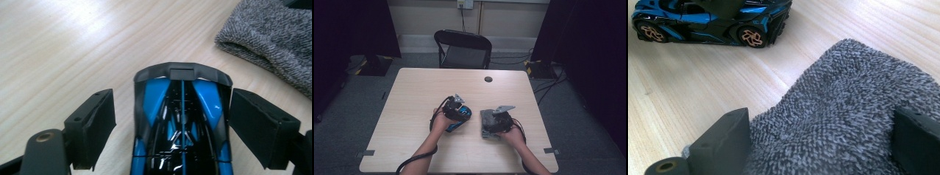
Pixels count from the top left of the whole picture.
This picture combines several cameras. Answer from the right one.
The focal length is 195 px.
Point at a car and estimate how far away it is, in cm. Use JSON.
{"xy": [709, 20], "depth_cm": 14.6}
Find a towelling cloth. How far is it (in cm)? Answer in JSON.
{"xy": [846, 134], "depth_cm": 7.6}
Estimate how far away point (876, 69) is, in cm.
9.6
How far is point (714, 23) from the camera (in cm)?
14.6
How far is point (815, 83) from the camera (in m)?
0.10
